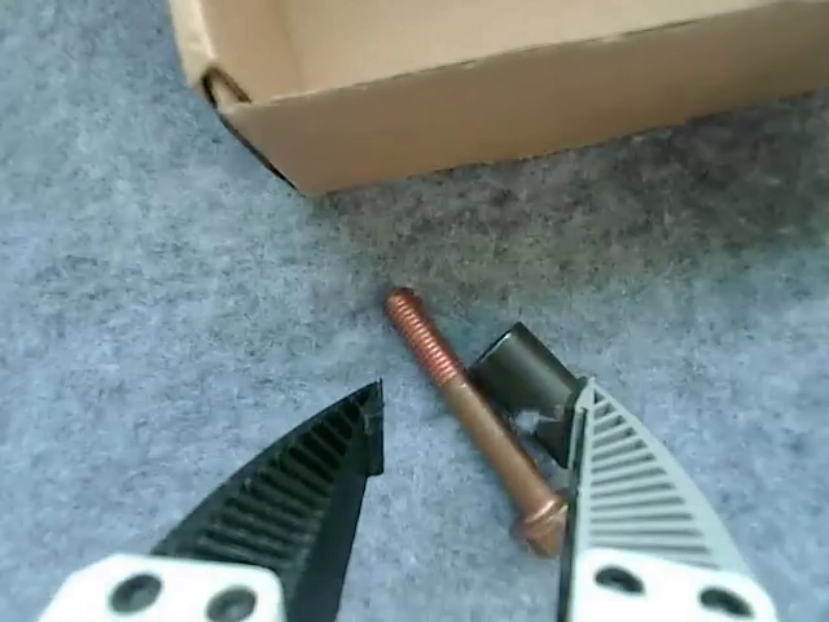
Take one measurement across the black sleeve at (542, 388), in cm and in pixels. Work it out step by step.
Actual size ≈ 1.6 cm
Opposite edges: (517, 416), (563, 366)
Size in pixels = sqrt((563 - 517)^2 + (416 - 366)^2) = 68 px
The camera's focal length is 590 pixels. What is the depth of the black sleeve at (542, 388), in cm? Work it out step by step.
Depth = focal length * actual size / size in pixels = 590 * 1.6 / 68 = 13.9 cm
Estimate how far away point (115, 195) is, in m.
0.155
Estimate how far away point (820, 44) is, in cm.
11.3
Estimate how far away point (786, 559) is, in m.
0.139
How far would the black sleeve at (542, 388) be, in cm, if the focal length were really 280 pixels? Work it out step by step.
Depth = focal length * actual size / size in pixels = 280 * 1.6 / 68 = 6.6 cm
